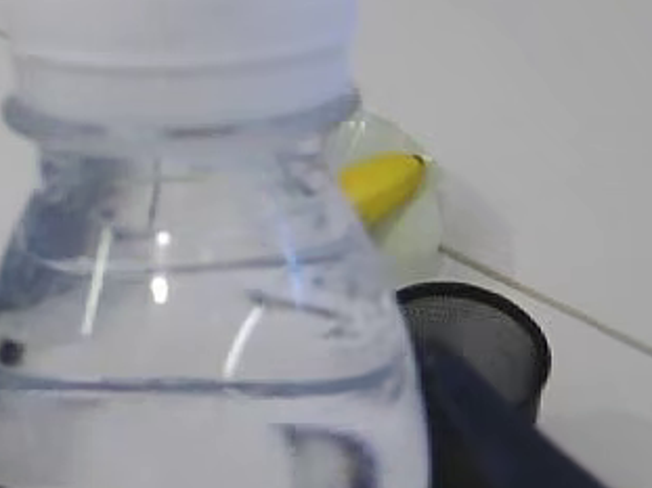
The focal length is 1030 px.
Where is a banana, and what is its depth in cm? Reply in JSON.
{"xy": [378, 183], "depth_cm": 65.9}
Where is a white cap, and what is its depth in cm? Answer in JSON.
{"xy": [156, 5], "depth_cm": 8.1}
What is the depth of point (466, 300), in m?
0.505
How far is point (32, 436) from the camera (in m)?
0.088
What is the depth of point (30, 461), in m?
0.087
